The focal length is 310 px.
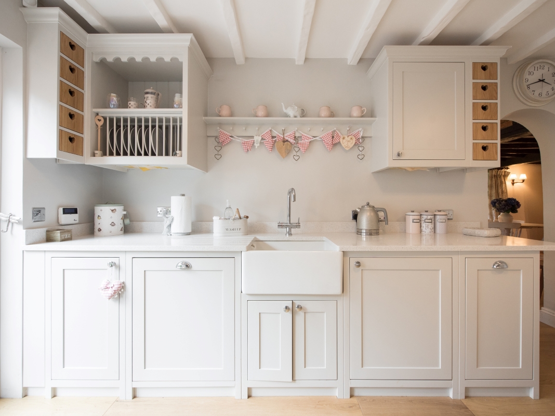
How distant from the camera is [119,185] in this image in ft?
8.15

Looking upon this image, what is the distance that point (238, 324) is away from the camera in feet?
5.75

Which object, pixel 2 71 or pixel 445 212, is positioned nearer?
pixel 2 71

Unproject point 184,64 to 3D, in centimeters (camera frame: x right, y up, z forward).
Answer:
(-60, 94, 201)

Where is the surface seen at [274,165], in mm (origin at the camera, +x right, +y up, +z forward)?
(-27, 339, 2479)

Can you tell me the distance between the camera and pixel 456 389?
1780 millimetres

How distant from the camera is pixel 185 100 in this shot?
201 centimetres

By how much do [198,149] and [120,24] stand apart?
960mm

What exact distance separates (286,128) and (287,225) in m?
0.79

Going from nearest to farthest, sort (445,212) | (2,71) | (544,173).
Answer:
(2,71)
(445,212)
(544,173)

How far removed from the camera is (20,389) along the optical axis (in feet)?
5.79

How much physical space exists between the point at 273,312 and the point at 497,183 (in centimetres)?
673

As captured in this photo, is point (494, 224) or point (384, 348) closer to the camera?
point (384, 348)

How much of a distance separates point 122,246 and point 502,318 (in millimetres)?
2209

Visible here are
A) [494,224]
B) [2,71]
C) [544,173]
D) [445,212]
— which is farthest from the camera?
[494,224]

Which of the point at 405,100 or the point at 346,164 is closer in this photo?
the point at 405,100

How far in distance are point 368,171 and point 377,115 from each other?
439 mm

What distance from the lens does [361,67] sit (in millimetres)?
2497

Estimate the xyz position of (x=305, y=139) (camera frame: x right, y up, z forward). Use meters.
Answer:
(0.23, 0.54, 2.45)

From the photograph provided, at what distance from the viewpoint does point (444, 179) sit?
2.48 m

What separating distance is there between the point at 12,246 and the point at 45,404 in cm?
90

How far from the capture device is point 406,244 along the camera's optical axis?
1.78 metres

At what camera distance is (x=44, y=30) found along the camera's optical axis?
5.81 feet
